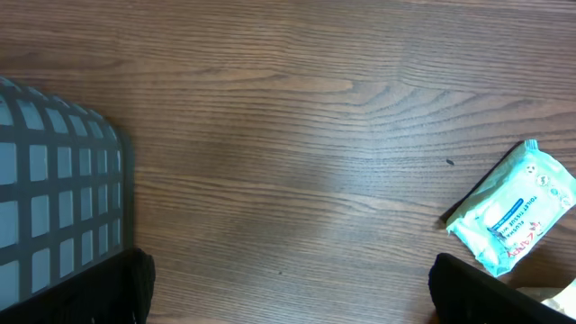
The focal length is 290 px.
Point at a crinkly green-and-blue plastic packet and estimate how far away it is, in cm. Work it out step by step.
Position in the image: (510, 211)
Edge pixels: (472, 251), (557, 162)
Size in pixels = sqrt((557 - 472)^2 + (251 - 162)^2) = 123 px
True size ≈ 12.0 cm
Depth = focal length * true size / size in pixels = 290 * 12.0 / 123 = 28.3 cm
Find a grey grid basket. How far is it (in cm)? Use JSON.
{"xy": [63, 230], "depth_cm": 21.4}
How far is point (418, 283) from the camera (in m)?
0.31
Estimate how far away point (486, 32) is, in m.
0.30
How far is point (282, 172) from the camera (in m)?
0.32
